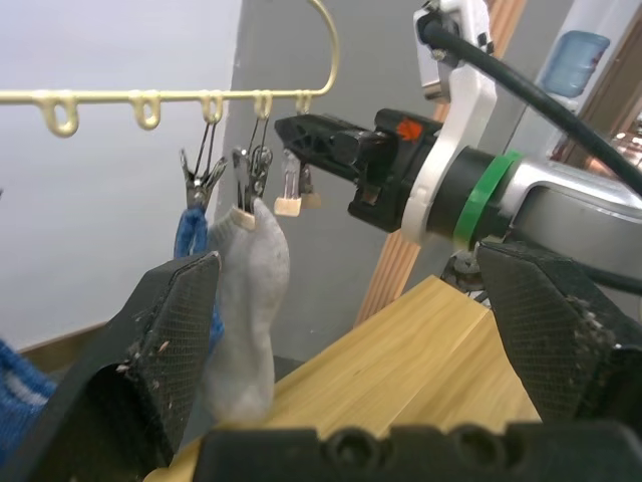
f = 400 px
How far away does pixel <375, 153> sit from the point where this was shot? Measure in centimetres.
19.6 cm.
What's the distance to pixel <438, 459> from the camera position? Measure in centimetres.
5.2 cm.
Measure the straight-line distance from pixel <422, 349> to the light grey sock at <247, 300>. Measure in centimetres.
28.1 cm.
